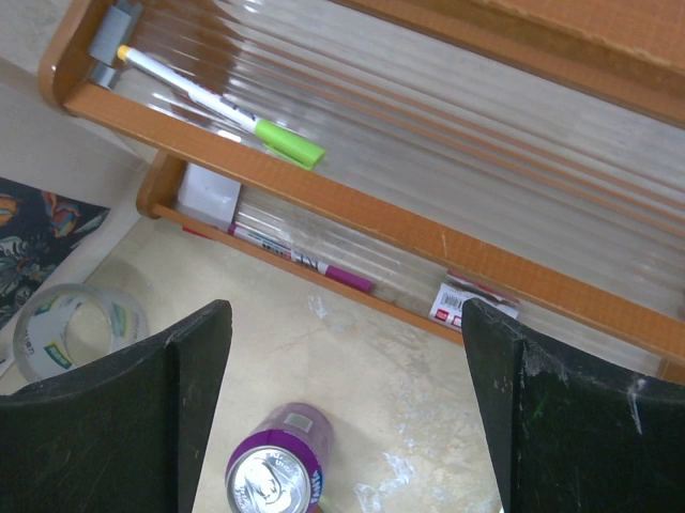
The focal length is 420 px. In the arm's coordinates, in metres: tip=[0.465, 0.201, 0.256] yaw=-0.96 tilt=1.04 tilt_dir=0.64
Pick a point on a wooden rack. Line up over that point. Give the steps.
Wooden rack: at (375, 219)
Going straight down, the gripper lands at: (362, 317)
Gap right in the image ≈ 0.012 m
Gap up in the image ≈ 0.052 m
Image right, in the arm's axes = (cos(yaw), sin(yaw)) = (cos(-0.96), sin(-0.96)) = (0.574, -0.819)
Image up, in the arm's axes = (-sin(yaw), cos(yaw)) = (0.819, 0.574)
Move = gap right · image right + gap up · image up = 0.012 · (0.574, -0.819) + 0.052 · (0.819, 0.574) = (0.049, 0.020) m
New position = tip + move = (0.465, 0.201) + (0.049, 0.020) = (0.514, 0.221) m
Distance to move = √(0.049² + 0.020²) = 0.053 m
Lined up before moving (within 0.02 m)? 0.053 ≥ 0.02, so no
